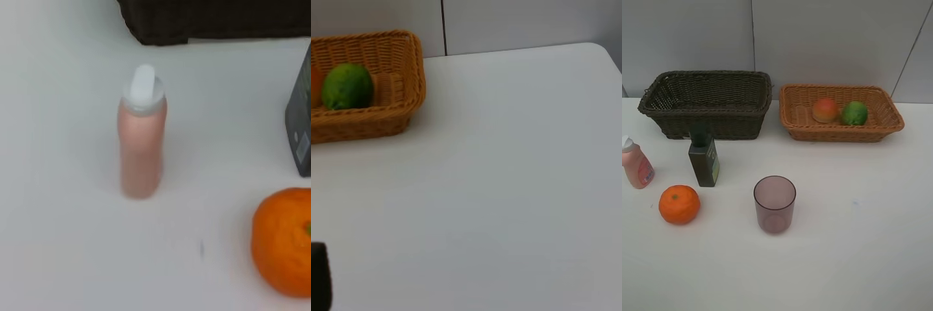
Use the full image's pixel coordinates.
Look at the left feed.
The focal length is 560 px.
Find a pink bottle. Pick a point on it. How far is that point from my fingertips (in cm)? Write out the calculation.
Where the fingertips would meet: at (161, 230), depth: about 12.4 cm
Pink bottle: at (143, 135), depth: about 35.7 cm
Forward = object depth - fingertip depth = 35.7 - 12.4 = 23.3 cm
Right of the fingertips: about -0.5 cm
Down from the fingertips: about -0.3 cm
Straight-line distance = sqrt(forward^2 + right^2 + down^2) = sqrt(23.3^2 + (-0.5)^2 + (-0.3)^2) = 23.3 cm
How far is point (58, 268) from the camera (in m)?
0.391
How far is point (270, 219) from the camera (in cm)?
36.3
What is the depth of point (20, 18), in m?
0.534
